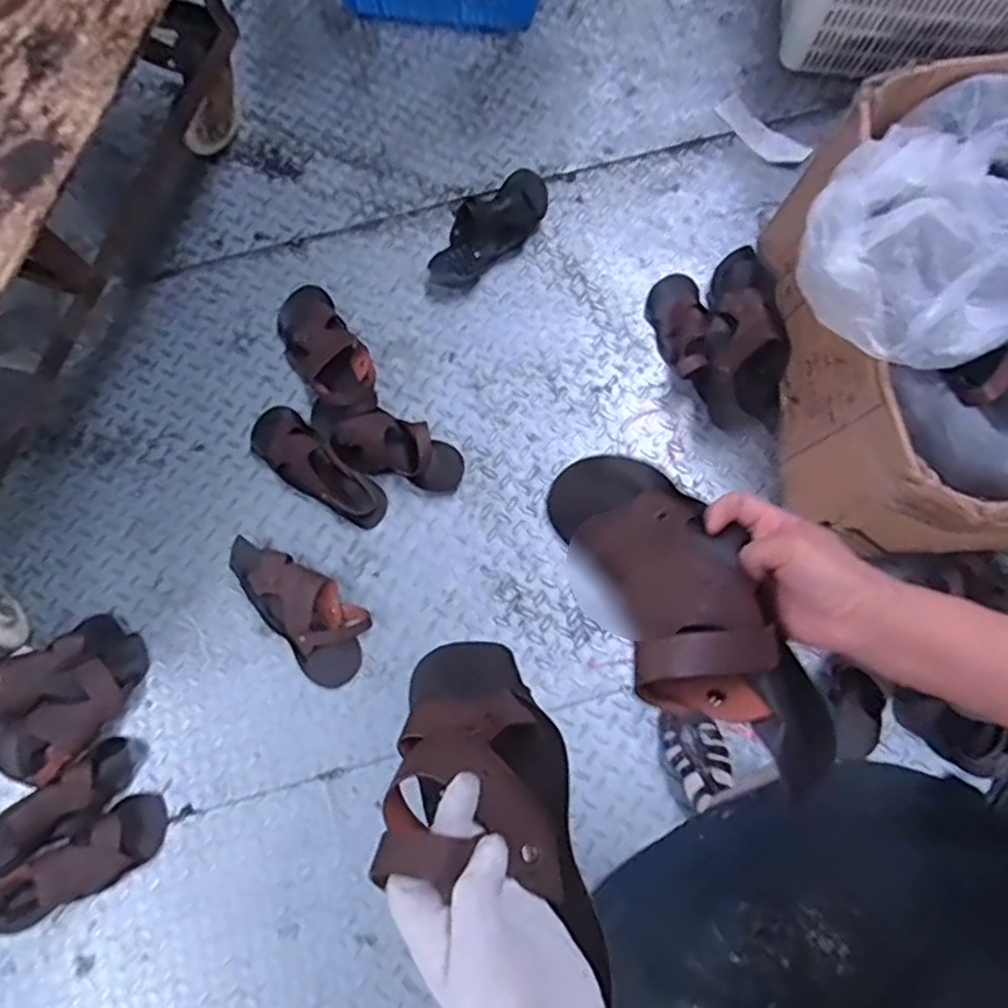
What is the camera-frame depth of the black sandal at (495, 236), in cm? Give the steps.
Opposite edges: (429, 276), (545, 182)
Physical span across the line of sight ~ 26.9 cm
Apparent span = sqrt((545 - 429)**2 + (276 - 182)**2) = 149 px
Focal length ~ 710 px
Depth = focal length * physical span / apparent span = 710 * 26.9 / 149 = 128.2 cm
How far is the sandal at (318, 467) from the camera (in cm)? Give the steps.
Opposite edges: (256, 419), (377, 526)
Physical span across the line of sight ~ 26.9 cm
Apparent span = sqrt((377 - 256)**2 + (526 - 419)**2) = 162 px
Depth = focal length * physical span / apparent span = 710 * 26.9 / 162 = 117.9 cm
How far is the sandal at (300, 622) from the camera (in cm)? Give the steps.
Opposite edges: (231, 548), (361, 667)
Physical span across the line of sight ~ 28.2 cm
Apparent span = sqrt((361 - 231)**2 + (667 - 548)**2) = 176 px
Depth = focal length * physical span / apparent span = 710 * 28.2 / 176 = 113.8 cm
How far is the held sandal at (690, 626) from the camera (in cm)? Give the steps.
Opposite edges: (592, 456), (805, 794)
Physical span across the line of sight ~ 25.7 cm
Apparent span = sqrt((805 - 592)**2 + (794 - 456)**2) = 400 px
Depth = focal length * physical span / apparent span = 710 * 25.7 / 400 = 45.6 cm
